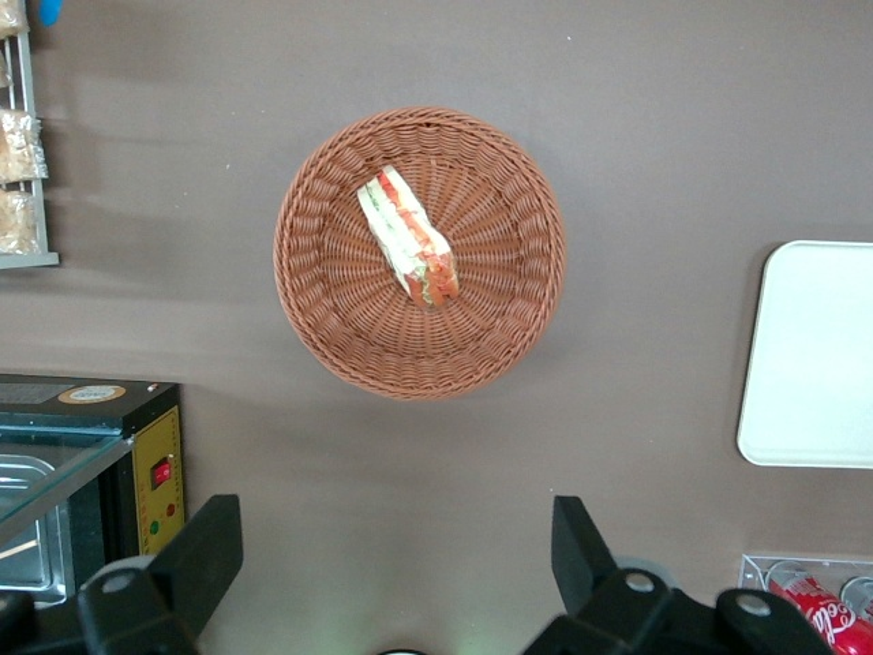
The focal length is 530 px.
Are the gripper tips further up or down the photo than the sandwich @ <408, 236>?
Down.
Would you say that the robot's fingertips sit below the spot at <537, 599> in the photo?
No.
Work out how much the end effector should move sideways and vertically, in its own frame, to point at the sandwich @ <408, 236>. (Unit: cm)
1.5 cm left; 8.7 cm up.
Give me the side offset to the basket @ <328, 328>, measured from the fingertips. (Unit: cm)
10.7 cm left.
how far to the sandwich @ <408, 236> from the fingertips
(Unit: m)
0.346 m.
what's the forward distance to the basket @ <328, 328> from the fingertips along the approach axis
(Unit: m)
0.414 m.
